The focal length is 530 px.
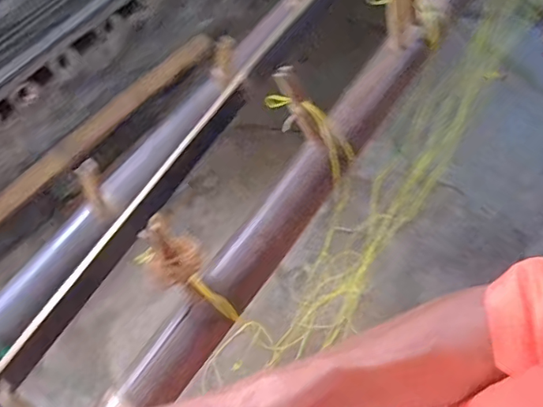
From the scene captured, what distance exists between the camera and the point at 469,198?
1.445 meters

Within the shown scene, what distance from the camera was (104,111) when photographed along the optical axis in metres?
1.542

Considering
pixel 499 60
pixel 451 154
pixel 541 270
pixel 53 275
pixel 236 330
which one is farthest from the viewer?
pixel 499 60

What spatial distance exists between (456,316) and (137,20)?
1.399 metres

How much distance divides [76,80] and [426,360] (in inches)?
53.69

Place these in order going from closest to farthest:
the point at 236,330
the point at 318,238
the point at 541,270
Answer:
the point at 541,270 < the point at 236,330 < the point at 318,238

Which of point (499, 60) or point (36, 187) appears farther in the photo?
point (499, 60)

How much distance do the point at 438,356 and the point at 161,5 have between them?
145.1cm

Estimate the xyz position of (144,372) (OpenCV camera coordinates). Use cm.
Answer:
(-10.0, 13.3, 41.2)

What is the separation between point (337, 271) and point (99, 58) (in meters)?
0.878

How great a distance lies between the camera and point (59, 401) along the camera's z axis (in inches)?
53.23

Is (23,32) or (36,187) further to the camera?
(36,187)

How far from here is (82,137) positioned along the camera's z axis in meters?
1.504

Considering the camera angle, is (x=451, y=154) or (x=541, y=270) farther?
(x=451, y=154)

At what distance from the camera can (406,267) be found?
4.455 ft

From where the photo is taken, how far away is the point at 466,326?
32.6 cm

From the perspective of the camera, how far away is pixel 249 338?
119.8cm

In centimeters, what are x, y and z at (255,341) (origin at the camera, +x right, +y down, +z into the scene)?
(-3.7, 31.5, 119.5)

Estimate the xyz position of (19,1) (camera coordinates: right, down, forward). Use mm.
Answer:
(-609, -489, 1252)

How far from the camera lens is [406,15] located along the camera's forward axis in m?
0.565

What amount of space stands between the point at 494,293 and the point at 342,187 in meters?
1.024

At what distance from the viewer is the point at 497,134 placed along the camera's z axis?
5.139 ft

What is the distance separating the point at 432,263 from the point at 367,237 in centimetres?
18.0
